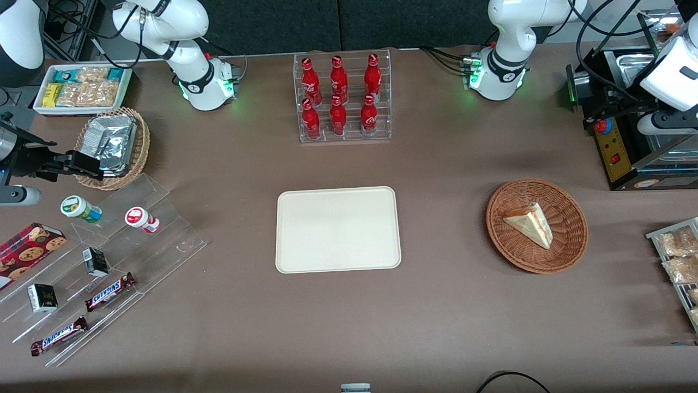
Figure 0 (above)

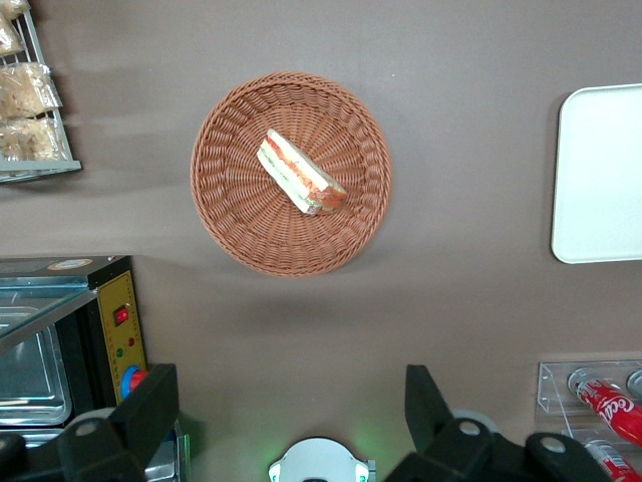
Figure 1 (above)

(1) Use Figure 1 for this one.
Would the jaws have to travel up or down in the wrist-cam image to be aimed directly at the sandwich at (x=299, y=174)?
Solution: up
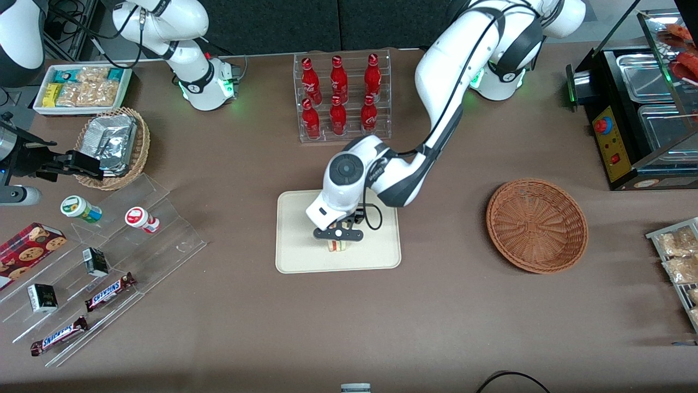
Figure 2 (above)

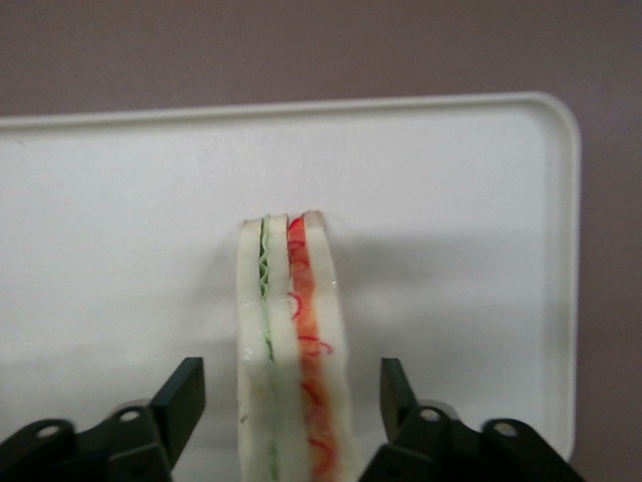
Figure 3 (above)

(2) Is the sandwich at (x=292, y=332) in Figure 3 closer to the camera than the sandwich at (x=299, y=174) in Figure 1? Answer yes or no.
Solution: yes
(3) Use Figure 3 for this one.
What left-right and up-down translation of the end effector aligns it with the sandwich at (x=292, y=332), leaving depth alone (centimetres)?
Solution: 0.1 cm to the left, 1.5 cm up
